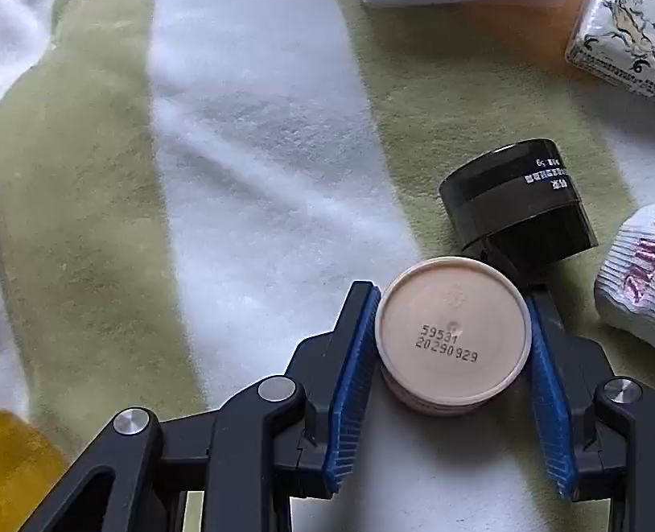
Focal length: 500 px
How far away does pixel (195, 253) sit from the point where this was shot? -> 0.137 m
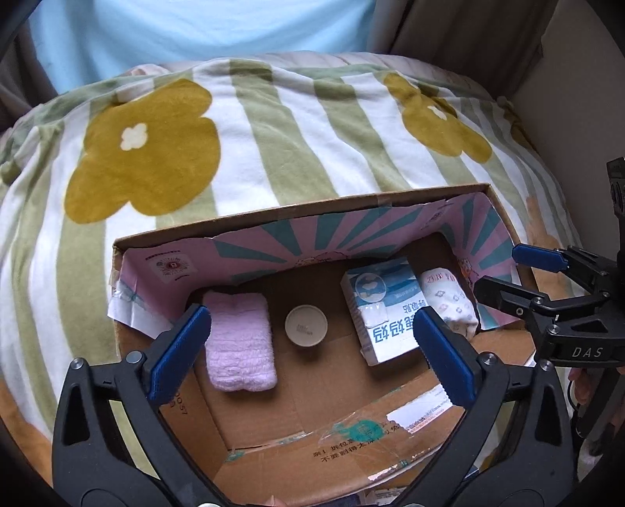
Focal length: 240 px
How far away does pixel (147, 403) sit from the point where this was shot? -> 0.043 m
